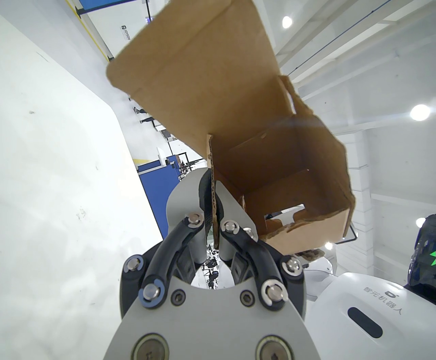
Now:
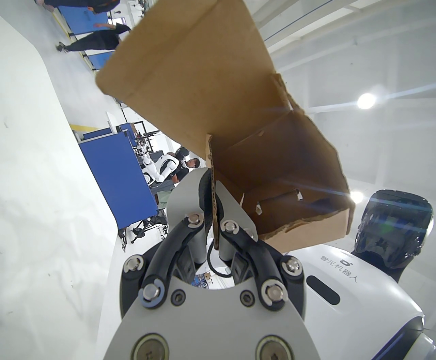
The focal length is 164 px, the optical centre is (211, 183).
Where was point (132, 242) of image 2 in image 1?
hidden
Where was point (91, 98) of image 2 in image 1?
[144, 135]
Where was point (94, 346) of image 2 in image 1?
hidden
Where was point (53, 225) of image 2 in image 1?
[122, 241]
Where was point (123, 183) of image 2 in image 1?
hidden
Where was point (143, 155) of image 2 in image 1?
hidden
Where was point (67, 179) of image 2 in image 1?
[131, 206]
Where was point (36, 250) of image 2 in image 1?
[110, 259]
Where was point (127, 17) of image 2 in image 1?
hidden
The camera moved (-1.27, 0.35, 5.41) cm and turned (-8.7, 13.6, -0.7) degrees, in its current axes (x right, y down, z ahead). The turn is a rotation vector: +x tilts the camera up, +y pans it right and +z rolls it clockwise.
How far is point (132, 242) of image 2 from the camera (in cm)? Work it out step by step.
In image 1: hidden, so can't triangulate
Estimated depth ~ 293.2 cm
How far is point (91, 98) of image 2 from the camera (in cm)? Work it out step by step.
In image 1: (144, 135)
Lens distortion: too large to triangulate
Estimated depth ~ 356.8 cm
